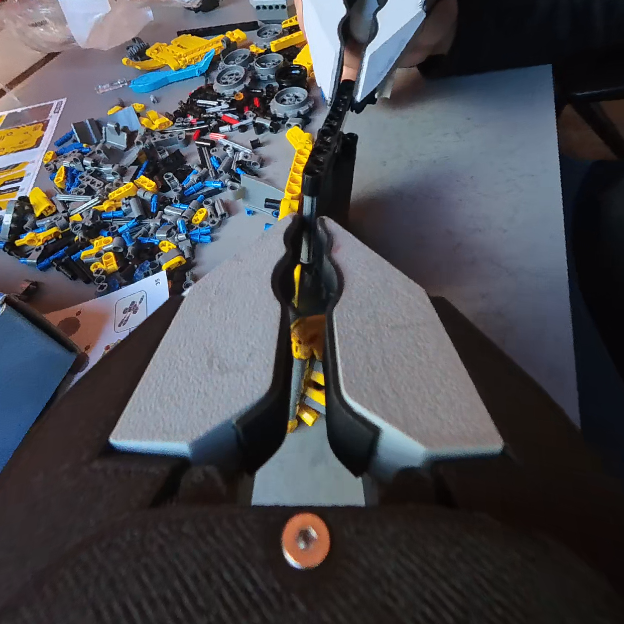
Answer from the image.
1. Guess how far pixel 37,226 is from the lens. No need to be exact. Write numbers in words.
thirty-one centimetres
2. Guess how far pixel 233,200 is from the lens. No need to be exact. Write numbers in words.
thirty centimetres
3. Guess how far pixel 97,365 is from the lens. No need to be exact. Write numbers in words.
eight centimetres
